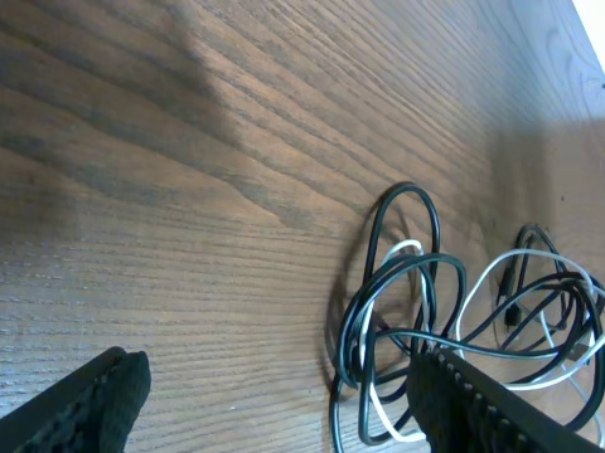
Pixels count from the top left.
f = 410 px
Measure how far the spot at (347, 137) and the spot at (182, 115) are from each other. (in cm) No need to be exact. 10 cm
Camera-to-spot at (327, 329) range, in cm? No need to be exact. 22 cm
What's the range from the camera to the spot at (18, 331), in cm? No need to be exact. 12 cm
In this image, is the spot at (347, 137) over 50 cm away from the camera? No
From the camera's point of view, how much farther is the spot at (373, 131) than the spot at (182, 115), in cm? No need to be exact. 9 cm
Identify whichever of the spot at (59, 215) and the spot at (498, 252) lies farther from the camera. The spot at (498, 252)
